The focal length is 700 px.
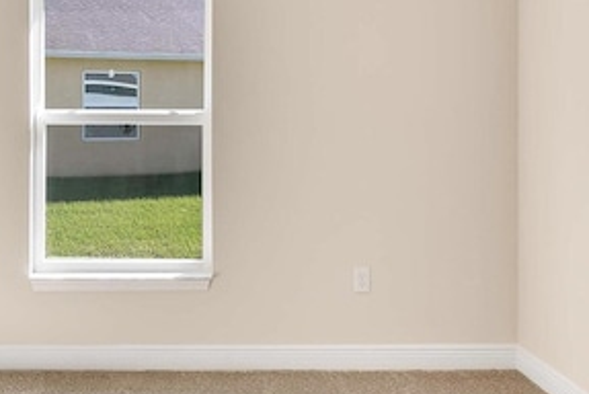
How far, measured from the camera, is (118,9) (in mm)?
3348

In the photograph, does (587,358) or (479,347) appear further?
(479,347)

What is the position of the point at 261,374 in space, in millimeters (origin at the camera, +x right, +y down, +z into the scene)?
(-176, 847, 3537)

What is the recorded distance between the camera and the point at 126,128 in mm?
3457

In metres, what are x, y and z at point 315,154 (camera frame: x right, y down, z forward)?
(0.09, -0.21, 3.52)

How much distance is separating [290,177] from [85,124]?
3.49 ft

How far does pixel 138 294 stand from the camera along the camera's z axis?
3468mm

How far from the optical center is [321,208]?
3.56 m

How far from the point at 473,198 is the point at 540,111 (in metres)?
0.53

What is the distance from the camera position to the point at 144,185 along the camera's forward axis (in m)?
3.54

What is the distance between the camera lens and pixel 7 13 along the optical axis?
10.4ft

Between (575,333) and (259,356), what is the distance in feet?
4.62

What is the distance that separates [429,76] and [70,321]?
2149mm

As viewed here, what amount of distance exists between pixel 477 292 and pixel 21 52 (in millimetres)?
2555

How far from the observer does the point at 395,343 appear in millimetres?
3703

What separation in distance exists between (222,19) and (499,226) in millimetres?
1724

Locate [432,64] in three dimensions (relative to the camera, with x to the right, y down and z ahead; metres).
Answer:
(0.67, -0.66, 3.55)

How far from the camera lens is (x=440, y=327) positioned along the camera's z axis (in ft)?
12.3

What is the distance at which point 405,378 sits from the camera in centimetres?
358
